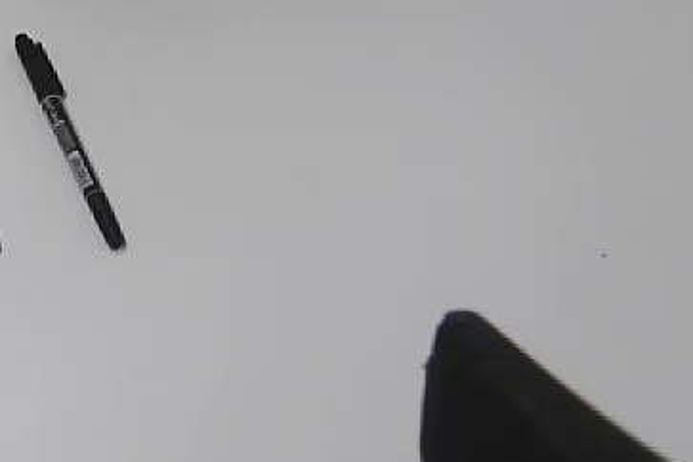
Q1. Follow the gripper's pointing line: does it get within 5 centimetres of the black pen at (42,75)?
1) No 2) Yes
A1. 1

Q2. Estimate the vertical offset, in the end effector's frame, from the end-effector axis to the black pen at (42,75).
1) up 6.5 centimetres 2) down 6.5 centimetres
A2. 2

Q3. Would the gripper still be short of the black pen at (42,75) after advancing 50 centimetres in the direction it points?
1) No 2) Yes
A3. 1

